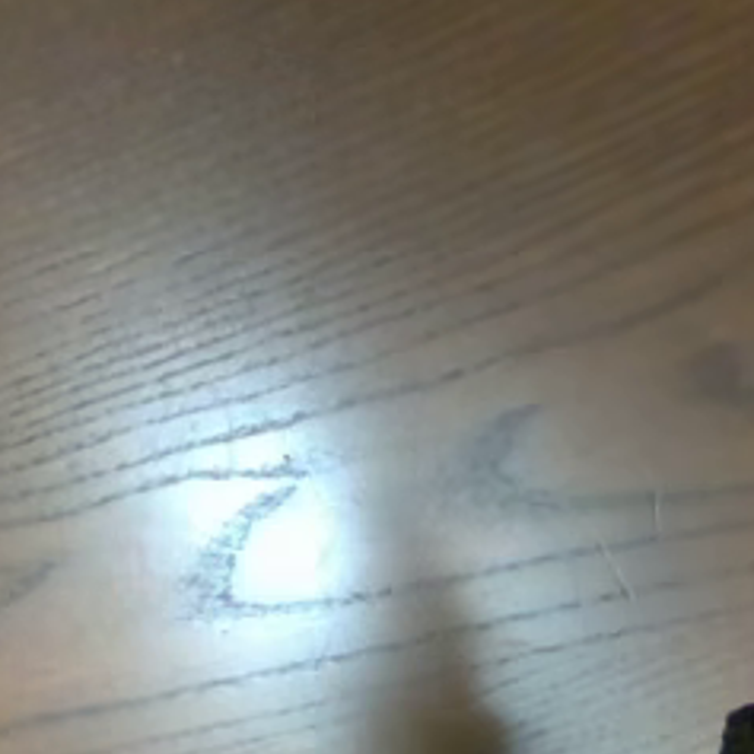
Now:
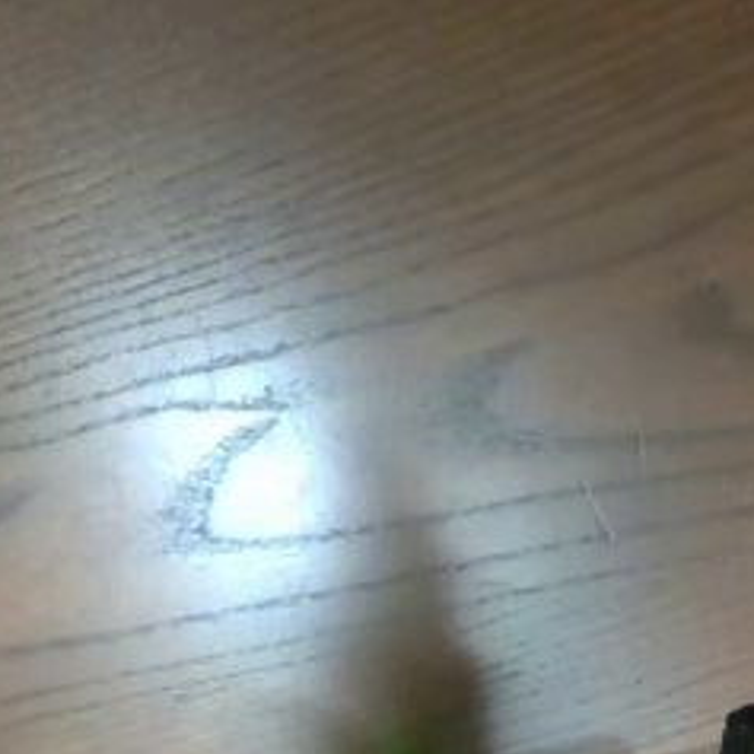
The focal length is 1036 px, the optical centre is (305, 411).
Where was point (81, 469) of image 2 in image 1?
[105, 539]
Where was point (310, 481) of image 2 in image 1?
[330, 546]
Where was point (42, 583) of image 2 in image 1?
[68, 652]
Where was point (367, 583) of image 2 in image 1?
[389, 645]
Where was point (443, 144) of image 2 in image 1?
[452, 218]
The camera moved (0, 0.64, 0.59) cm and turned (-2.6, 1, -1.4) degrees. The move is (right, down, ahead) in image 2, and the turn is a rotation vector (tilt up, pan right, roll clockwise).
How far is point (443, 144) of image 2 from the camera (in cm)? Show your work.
In image 1: (452, 218)
Lens distortion: small
With the camera's turn undone = (452, 218) rotated by (2.6, -1, 1.4) degrees = (440, 173)
Disparity in y = 173 - 144 = 29 px
Pixels from centre = 173 - 411 = -238 px
Depth = (focal length * move down - pixels from centre * move ahead) / disparity = (1036 * 0.64 - (-238) * 0.59) / 29 = (663.04 - (-140.42)) / 29 = 803.46 / 29 = 27.7 cm
